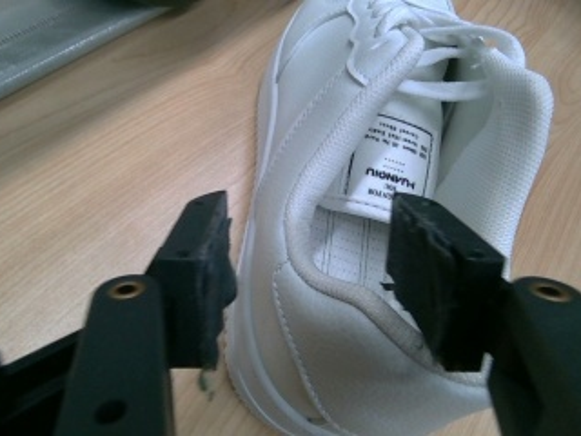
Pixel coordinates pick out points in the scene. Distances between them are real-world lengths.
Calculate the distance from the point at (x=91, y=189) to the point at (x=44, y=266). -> about 4.0 centimetres
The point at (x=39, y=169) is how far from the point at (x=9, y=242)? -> about 3.7 centimetres
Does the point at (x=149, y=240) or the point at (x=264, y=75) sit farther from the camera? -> the point at (x=264, y=75)
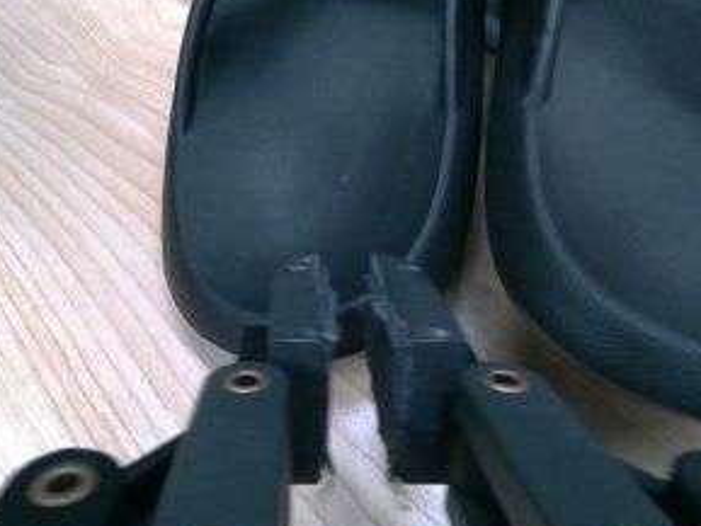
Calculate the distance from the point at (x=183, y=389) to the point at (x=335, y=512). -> about 5.3 centimetres
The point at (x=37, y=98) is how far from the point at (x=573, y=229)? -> about 22.4 centimetres
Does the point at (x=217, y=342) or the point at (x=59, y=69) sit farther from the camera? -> the point at (x=59, y=69)
